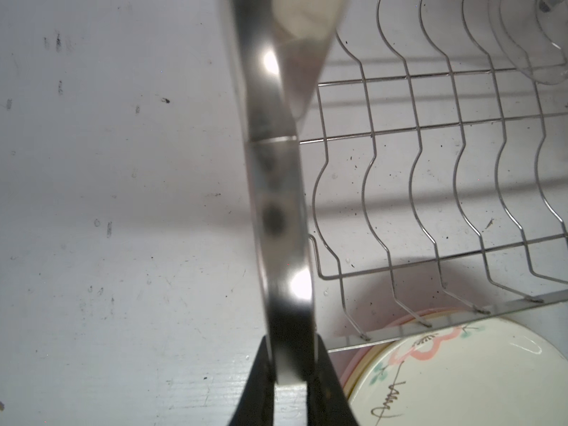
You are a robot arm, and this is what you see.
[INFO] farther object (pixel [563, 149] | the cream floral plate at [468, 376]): pixel [563, 149]
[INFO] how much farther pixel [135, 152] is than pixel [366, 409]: 4 cm
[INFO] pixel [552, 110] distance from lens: 22 cm
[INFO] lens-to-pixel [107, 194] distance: 20 cm
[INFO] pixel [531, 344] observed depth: 17 cm
